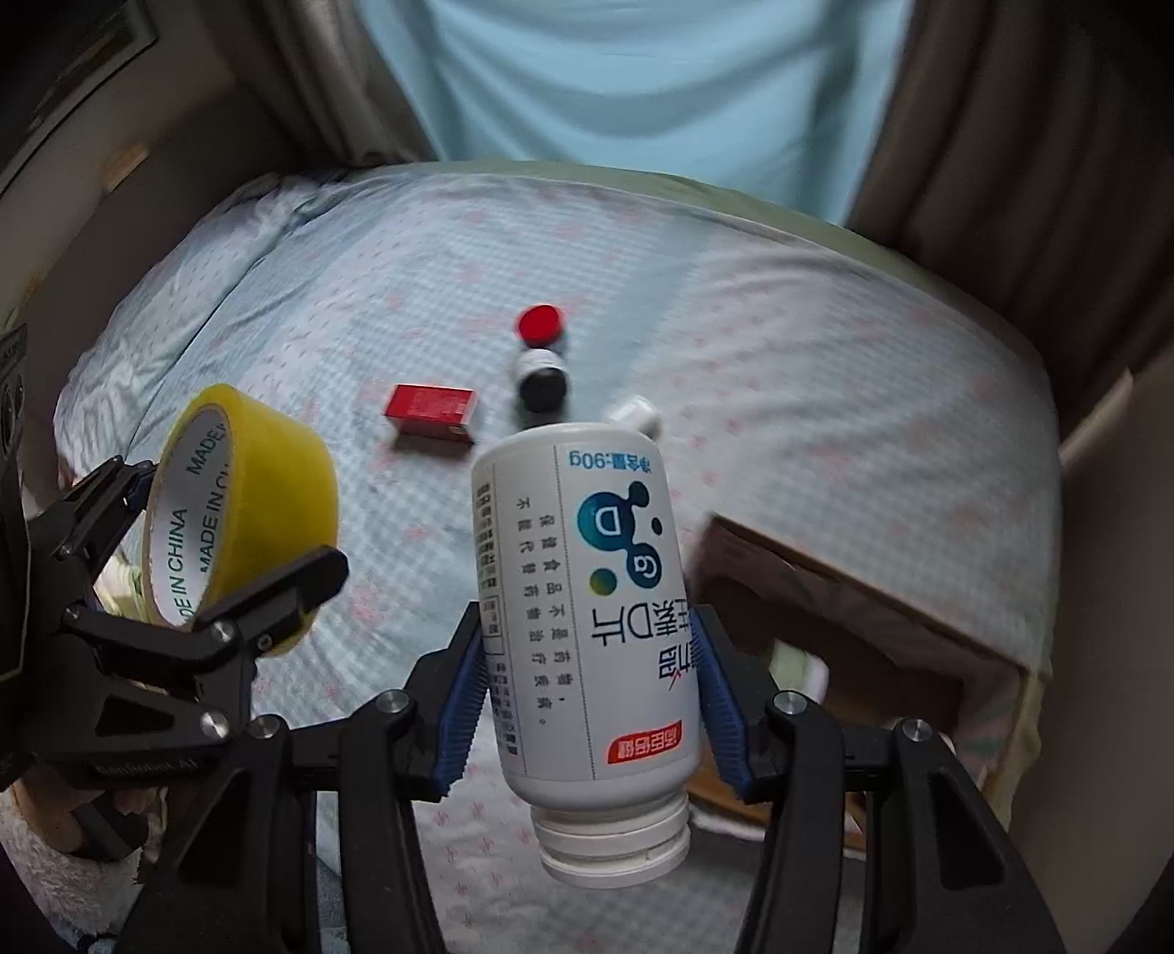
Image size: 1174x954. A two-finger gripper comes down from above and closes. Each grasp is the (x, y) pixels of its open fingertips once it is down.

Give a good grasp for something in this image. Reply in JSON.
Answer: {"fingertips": [[509, 393], [576, 372]]}

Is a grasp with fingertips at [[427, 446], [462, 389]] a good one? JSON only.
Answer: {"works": true}

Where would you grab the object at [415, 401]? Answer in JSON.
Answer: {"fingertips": [[448, 454], [475, 385]]}

